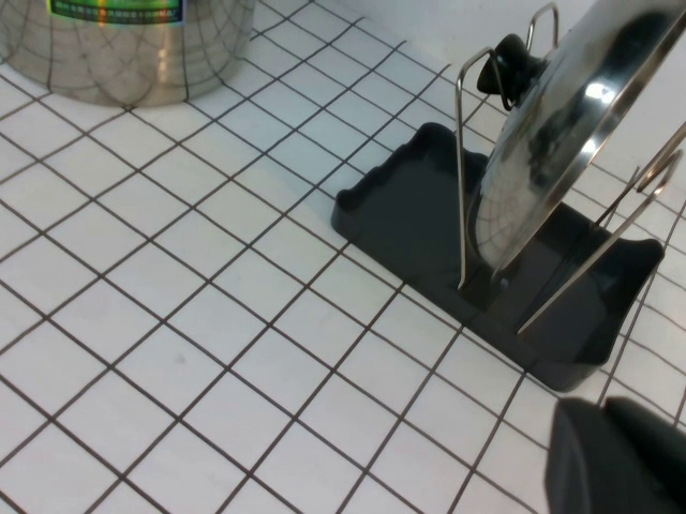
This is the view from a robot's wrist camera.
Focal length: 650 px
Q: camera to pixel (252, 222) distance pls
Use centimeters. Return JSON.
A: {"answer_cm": 44.9}
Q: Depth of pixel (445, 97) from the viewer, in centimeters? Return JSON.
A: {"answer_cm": 59.1}
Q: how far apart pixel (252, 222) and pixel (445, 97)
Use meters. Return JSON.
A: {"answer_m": 0.244}
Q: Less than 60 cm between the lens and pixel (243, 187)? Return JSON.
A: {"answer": true}
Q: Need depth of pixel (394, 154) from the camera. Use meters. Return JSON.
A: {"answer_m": 0.503}
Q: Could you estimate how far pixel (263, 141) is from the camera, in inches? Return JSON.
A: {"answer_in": 19.7}
